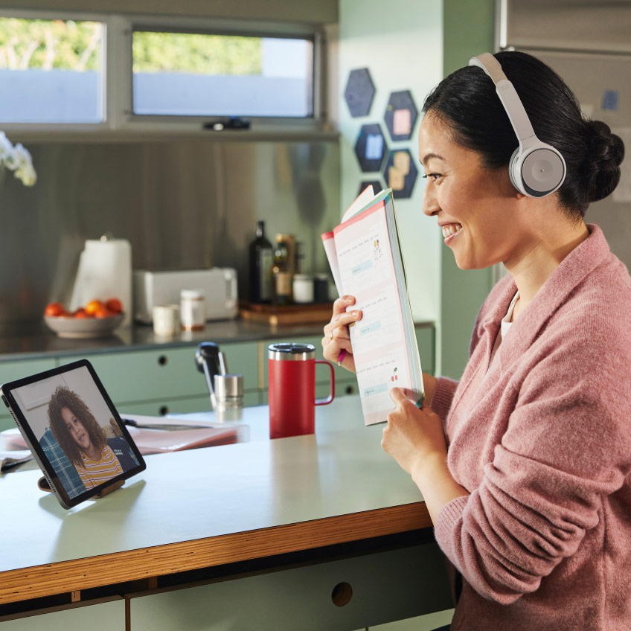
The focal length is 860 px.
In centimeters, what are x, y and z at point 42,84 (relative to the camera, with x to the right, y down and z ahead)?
(-115, -97, 360)

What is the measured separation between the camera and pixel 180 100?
12.7 feet

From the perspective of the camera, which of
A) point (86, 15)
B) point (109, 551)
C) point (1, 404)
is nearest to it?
point (109, 551)

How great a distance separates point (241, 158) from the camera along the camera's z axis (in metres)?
3.96

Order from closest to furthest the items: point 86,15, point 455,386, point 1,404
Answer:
point 455,386
point 1,404
point 86,15

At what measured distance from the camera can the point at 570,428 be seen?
106cm

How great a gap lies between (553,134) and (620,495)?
51cm

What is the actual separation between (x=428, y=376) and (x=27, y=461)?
0.78m

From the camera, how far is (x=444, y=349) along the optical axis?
11.8ft

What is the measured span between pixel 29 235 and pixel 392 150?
1.60m

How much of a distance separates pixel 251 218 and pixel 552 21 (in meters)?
1.56

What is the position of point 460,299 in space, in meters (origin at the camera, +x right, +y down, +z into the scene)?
(0.61, -0.07, 3.59)

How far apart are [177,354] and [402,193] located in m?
1.25

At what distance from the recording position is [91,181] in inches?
144

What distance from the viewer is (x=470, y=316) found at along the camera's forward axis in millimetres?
3629

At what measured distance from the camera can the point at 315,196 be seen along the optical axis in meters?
4.14

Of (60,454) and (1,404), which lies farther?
(1,404)

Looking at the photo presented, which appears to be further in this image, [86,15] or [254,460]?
[86,15]

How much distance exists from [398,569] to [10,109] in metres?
2.86

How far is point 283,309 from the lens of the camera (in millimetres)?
3697

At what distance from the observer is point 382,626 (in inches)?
60.2

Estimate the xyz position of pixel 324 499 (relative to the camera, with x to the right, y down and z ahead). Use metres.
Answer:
(0.01, 0.29, 1.33)

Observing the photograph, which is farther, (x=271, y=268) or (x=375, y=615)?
(x=271, y=268)
